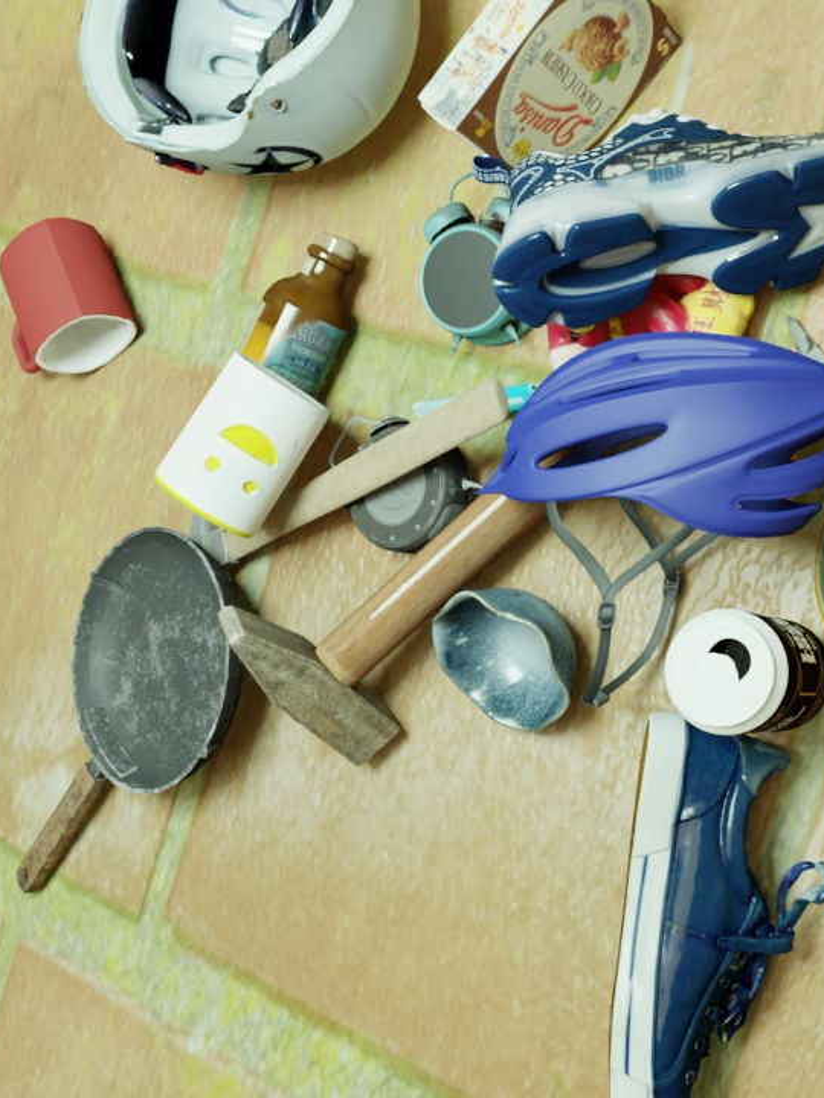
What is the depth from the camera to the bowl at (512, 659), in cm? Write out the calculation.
Edges: (435, 653), (576, 653)
Real size parallel to the image plane: about 9.5 cm
Apparent size = 576 - 435 = 141 px
Focal length: about 1400 px
Distance = focal length * real size / apparent size = 1400 * 9.5 / 141 = 94.3 cm
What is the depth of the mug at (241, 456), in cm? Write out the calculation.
Edges: (285, 379), (198, 516)
Real size parallel to the image plane: about 11.4 cm
Apparent size = sqrt((285 - 198)^2 + (516 - 379)^2) = 162 px
Distance = focal length * real size / apparent size = 1400 * 11.4 / 162 = 98.5 cm
